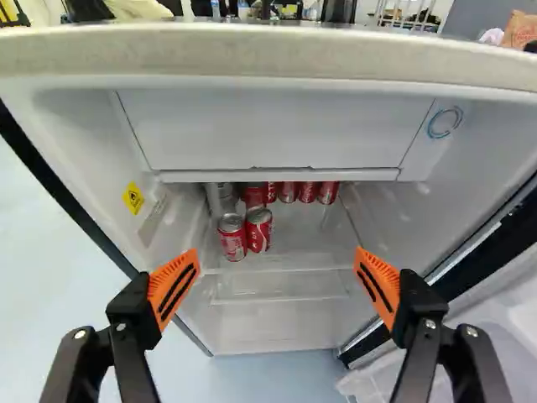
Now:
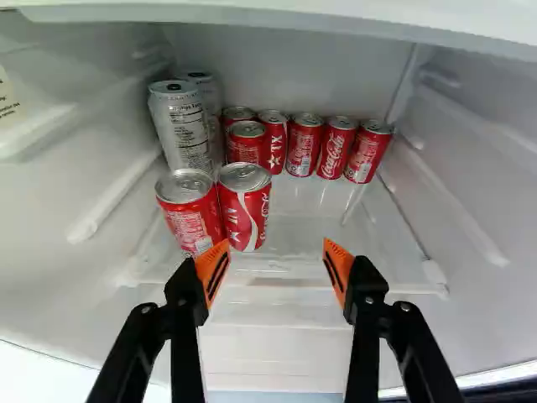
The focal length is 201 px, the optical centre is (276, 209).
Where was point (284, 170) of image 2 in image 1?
[277, 199]
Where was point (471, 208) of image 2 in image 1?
[375, 222]
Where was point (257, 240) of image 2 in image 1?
[266, 246]
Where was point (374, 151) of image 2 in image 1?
[332, 186]
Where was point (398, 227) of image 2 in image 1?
[350, 232]
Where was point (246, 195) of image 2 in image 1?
[260, 225]
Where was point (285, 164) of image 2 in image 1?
[278, 196]
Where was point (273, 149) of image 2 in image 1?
[269, 189]
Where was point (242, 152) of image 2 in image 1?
[252, 195]
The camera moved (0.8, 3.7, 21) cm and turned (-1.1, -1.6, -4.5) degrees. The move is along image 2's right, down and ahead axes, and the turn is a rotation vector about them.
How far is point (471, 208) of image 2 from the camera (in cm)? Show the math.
Match in image 1: (375, 222)
Lens distortion: small
Without the rotation = (375, 222) rotated by (1.1, 1.6, 4.5) degrees = (381, 226)
Parallax in x = 381 - 471 = -90 px
Pixels from centre = 381 - 276 = 105 px
Depth = (focal length * move right - pixels from centre * move ahead) / parallax = (201 * 0.8 - 105 * 21) / (-90) = (160.8 - 2205) / (-90) = -2044.2 / (-90) = 22.7 cm
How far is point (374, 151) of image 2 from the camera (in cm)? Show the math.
Match in image 1: (332, 186)
Lens distortion: small
Without the rotation = (332, 186) rotated by (1.1, 1.6, 4.5) degrees = (340, 187)
Parallax in y = 187 - 151 = 36 px
Pixels from centre = 187 - 209 = -22 px
Depth = (focal length * move down - pixels from centre * move ahead) / parallax = (201 * 3.7 - (-22) * 21) / 36 = (743.7 - (-462)) / 36 = 1205.7 / 36 = 33.5 cm
